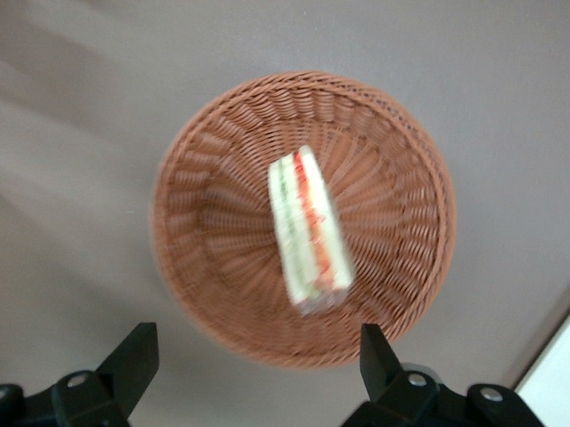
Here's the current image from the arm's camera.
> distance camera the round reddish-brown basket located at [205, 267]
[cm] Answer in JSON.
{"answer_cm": 38.3}
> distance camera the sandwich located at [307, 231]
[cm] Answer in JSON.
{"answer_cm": 28.2}
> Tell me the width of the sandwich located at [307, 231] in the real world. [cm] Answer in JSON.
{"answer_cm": 5.3}
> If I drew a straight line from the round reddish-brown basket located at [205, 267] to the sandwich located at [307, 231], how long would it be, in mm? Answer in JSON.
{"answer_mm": 154}
